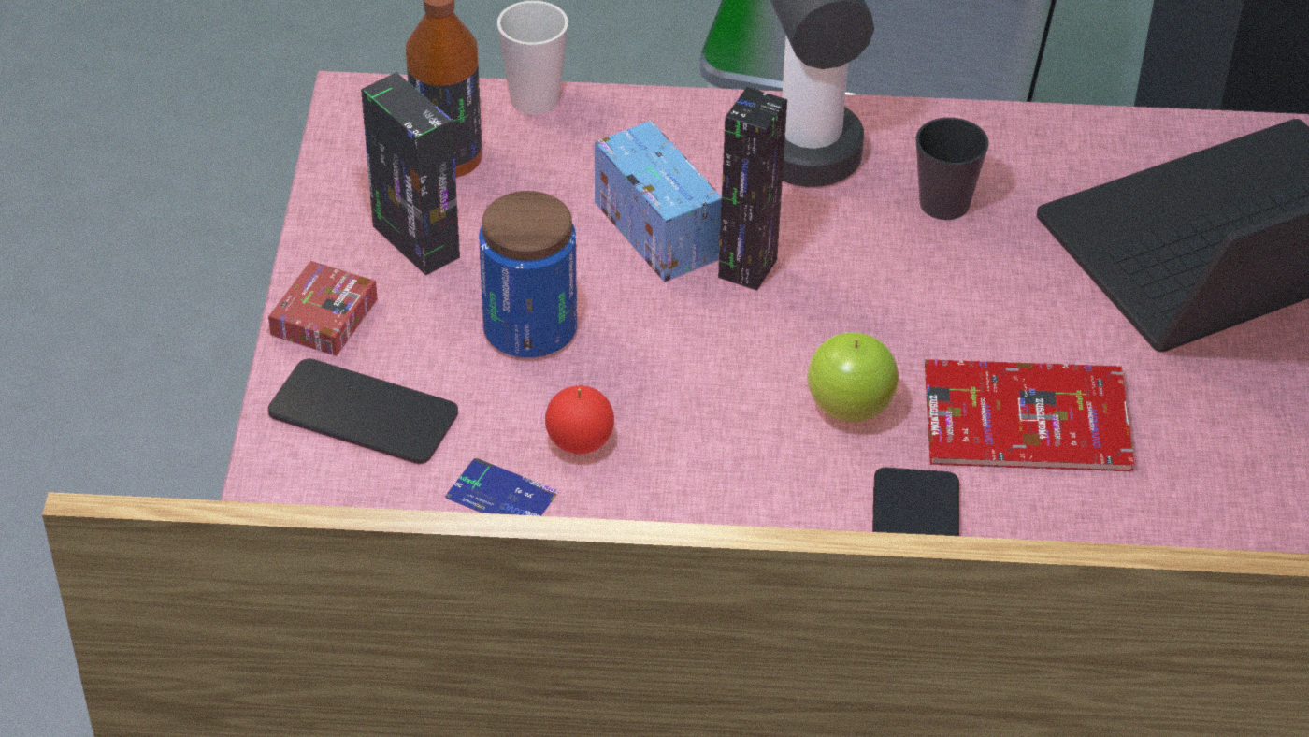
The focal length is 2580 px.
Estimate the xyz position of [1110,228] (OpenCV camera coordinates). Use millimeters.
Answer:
(443, -136, 2513)

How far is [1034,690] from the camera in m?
1.787

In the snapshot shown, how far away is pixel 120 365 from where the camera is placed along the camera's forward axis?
364.7 cm

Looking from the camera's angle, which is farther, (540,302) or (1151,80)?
(1151,80)

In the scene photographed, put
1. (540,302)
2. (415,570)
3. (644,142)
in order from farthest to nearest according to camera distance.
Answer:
(644,142) > (540,302) > (415,570)

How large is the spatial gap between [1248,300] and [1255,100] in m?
0.864

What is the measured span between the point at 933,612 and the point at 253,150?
2.434m

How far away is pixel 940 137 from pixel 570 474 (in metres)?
0.533

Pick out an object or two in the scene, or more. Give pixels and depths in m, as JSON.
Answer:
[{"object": "box", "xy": [657, 200], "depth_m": 2.430}]

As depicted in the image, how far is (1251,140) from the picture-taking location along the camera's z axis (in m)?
2.608

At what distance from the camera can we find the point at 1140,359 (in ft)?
7.888

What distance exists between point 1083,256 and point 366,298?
686 mm

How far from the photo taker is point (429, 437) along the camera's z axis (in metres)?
2.311

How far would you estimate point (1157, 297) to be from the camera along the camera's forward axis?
8.023 feet

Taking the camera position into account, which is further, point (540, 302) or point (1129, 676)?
point (540, 302)

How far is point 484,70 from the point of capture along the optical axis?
4.119m

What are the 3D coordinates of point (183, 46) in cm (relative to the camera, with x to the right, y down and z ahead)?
(-75.6, -51.7, 415.2)

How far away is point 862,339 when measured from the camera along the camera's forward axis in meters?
2.312
